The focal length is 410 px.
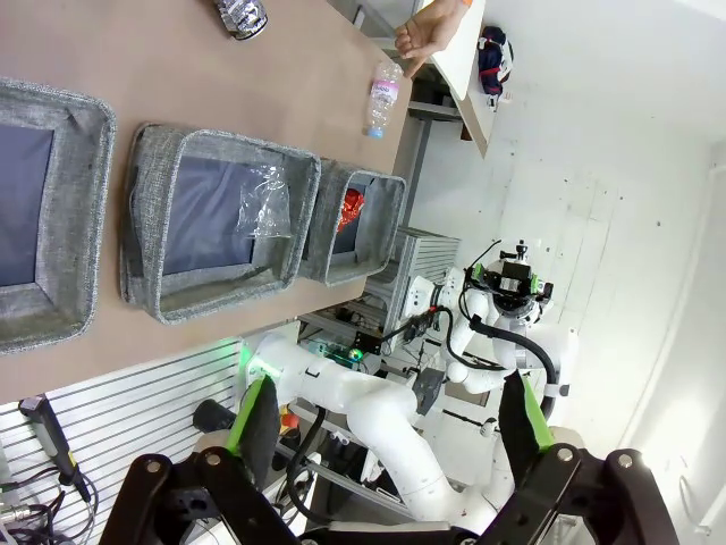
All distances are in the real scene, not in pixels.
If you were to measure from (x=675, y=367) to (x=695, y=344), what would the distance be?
317mm

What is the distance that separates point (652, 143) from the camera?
2717 mm

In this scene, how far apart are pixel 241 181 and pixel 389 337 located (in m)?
1.538

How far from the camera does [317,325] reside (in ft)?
7.204

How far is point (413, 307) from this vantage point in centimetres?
206.3

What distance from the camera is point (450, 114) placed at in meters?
2.812

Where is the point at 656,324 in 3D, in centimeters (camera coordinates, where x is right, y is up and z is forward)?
(245.8, -38.7, 289.3)

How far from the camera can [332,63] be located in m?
0.679

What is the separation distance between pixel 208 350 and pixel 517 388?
817mm

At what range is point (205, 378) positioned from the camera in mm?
848

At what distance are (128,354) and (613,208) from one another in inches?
137.80

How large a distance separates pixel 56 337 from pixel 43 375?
0.119 meters

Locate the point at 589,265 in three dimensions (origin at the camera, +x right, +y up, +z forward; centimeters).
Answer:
(186.4, 11.4, 312.5)

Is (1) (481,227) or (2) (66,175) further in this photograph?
(1) (481,227)

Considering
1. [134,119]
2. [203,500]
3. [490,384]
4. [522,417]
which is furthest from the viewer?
[490,384]

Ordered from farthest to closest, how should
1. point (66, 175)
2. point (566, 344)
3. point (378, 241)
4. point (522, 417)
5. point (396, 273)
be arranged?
point (396, 273)
point (378, 241)
point (566, 344)
point (66, 175)
point (522, 417)

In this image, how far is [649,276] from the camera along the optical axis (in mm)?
2892

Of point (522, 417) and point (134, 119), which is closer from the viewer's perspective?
point (522, 417)

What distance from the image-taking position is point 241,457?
99 mm

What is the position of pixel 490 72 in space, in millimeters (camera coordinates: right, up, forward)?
(700, 1176, 2076)

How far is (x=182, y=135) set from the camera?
365 millimetres

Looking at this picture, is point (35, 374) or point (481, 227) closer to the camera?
point (35, 374)

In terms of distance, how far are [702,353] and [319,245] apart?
3013 mm
